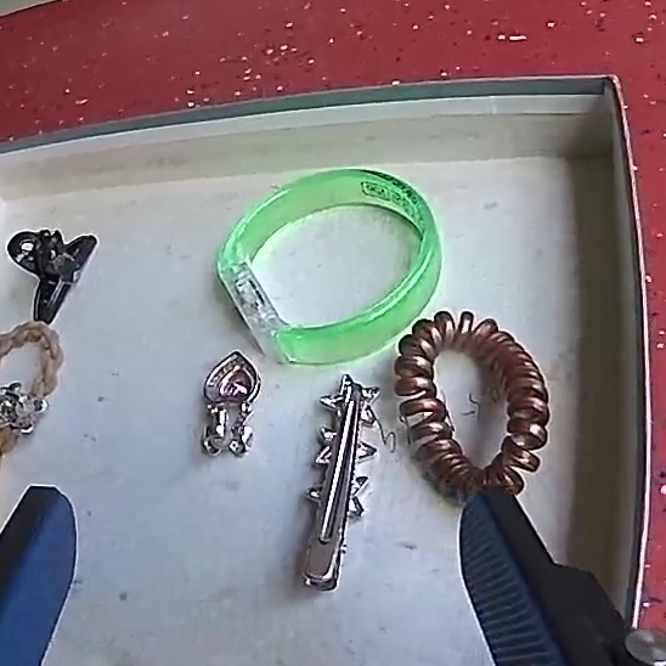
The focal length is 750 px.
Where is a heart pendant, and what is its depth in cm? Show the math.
Pixel: (231, 405)
Endpoints: (218, 453), (238, 353)
Size in pixels = √((238 − 218)² + (453 − 353)²) = 102 px
Actual size ≈ 3.3 cm
Depth = focal length × actual size / size in pixels = 750 × 3.3 / 102 = 24.3 cm
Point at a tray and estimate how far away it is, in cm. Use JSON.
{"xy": [630, 333], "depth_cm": 17.8}
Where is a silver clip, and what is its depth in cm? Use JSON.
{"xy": [337, 484], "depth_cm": 20.0}
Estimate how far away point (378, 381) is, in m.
0.223
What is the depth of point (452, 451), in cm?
19.1
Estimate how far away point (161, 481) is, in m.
0.230
